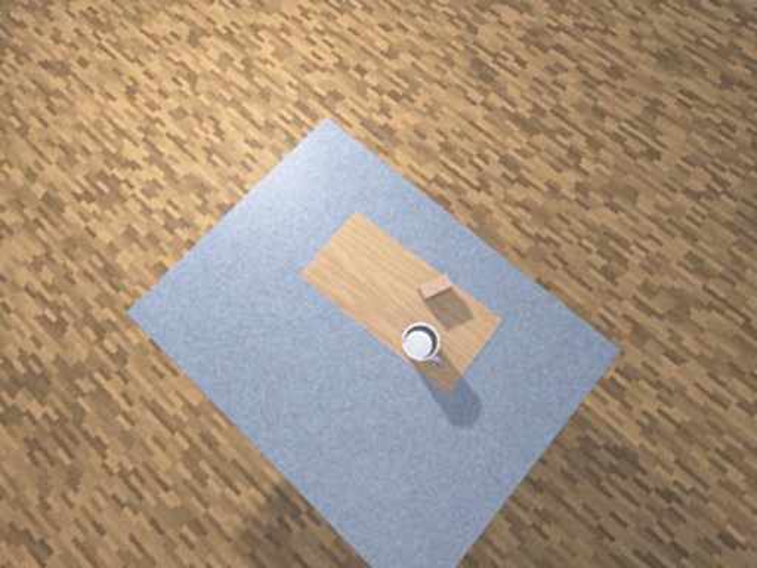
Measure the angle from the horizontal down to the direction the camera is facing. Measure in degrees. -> 77
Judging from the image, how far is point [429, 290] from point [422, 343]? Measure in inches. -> 5.3
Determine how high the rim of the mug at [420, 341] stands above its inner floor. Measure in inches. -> 3.7
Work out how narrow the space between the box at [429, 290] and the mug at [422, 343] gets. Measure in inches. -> 2.6
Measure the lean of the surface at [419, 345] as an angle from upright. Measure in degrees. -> 90
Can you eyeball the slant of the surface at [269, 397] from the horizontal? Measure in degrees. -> 0
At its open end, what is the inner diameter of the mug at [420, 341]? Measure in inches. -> 3.0
